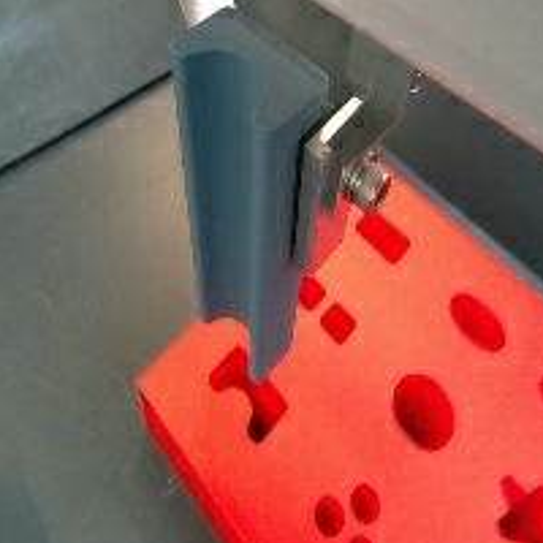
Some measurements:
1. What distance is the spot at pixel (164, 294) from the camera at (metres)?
0.32 metres
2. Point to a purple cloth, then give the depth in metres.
purple cloth not found
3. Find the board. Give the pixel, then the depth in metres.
(465, 476), 0.23 metres
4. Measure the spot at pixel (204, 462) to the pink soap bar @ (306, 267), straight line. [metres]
not in frame
